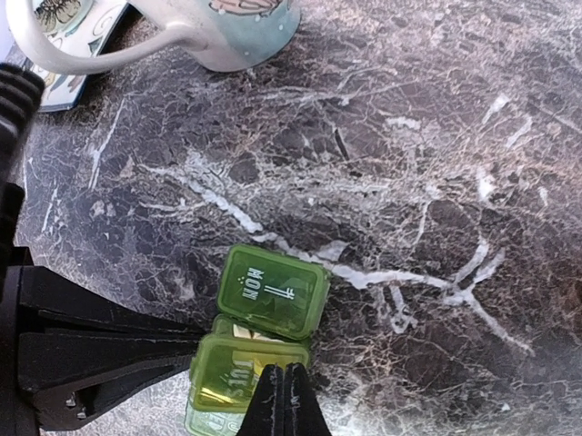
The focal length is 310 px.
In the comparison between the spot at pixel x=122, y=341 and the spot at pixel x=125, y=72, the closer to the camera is the spot at pixel x=122, y=341.
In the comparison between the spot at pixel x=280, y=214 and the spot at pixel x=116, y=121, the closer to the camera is the spot at pixel x=280, y=214.
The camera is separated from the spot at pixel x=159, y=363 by 10.5 centimetres.
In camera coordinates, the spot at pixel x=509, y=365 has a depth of 9.8 centimetres.
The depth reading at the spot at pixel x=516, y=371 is 9.7 centimetres.
